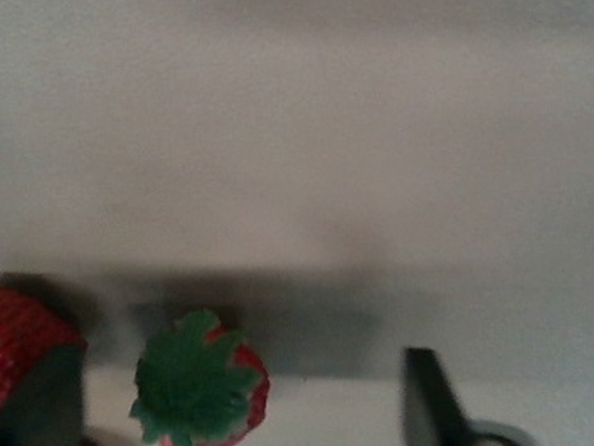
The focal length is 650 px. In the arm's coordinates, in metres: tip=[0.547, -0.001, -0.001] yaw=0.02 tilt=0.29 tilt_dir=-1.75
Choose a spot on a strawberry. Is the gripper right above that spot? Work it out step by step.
Strawberry: at (202, 381)
Spot straight below the gripper: (247, 369)
Error right in the picture: about -0.009 m
Error up in the picture: about 0.010 m
Picture right, in the arm's axes = (cos(yaw), sin(yaw)) = (cos(0.02), sin(0.02)) = (1.000, 0.020)
Picture up, in the arm's axes = (-sin(yaw), cos(yaw)) = (-0.020, 1.000)
Move = error right * picture right + error up * picture up = -0.009 * (1.000, 0.020) + 0.010 * (-0.020, 1.000) = (-0.009, 0.010) m
Target = tip + move = (0.547, -0.001) + (-0.009, 0.010) = (0.538, 0.009) m
Length of the move = sqrt((-0.009)^2 + 0.010^2) = 0.013 m
Lined up (within 0.02 m)? 0.013 < 0.02, so yes
